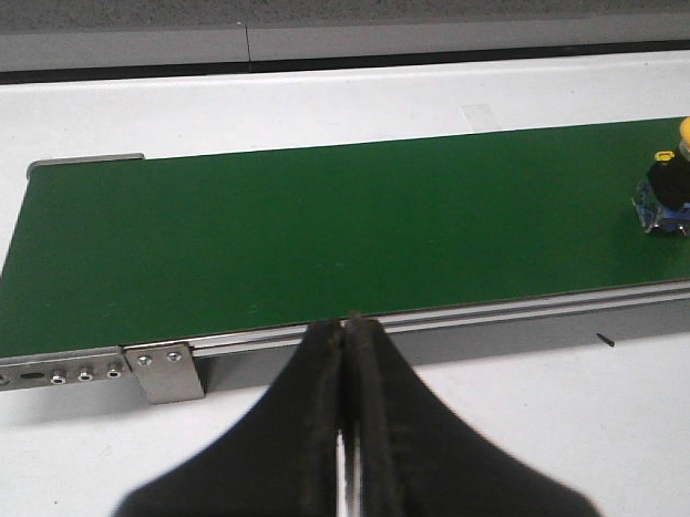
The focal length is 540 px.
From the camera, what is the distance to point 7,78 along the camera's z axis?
21.22 inches

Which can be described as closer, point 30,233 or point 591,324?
point 30,233

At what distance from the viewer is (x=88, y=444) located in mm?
333

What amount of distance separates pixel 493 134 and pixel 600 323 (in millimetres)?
160

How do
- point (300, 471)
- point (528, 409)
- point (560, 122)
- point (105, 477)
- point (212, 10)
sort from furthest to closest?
point (560, 122) > point (212, 10) > point (528, 409) > point (105, 477) > point (300, 471)

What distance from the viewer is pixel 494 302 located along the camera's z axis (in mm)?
325

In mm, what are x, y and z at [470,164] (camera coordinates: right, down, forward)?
(92, -69, 397)

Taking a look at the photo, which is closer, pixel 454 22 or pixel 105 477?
pixel 105 477

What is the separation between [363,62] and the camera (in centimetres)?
58.4

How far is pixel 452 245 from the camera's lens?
349mm

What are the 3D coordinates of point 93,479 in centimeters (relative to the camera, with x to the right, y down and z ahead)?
(-14.5, 12.7, 32.1)

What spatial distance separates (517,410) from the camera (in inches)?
14.06

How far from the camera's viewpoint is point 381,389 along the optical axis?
0.085 metres

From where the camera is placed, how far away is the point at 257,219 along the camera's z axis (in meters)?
0.357

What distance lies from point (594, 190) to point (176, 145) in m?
0.353

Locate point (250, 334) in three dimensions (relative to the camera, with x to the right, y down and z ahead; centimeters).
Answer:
(-5.3, 4.3, 30.8)

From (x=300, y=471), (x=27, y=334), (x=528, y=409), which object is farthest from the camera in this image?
(x=528, y=409)

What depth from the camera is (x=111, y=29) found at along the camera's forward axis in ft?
1.675

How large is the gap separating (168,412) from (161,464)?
0.102ft

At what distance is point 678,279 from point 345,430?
1.032ft

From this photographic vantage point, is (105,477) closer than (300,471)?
No

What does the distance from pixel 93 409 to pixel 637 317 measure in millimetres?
379

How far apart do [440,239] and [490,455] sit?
29.0 centimetres
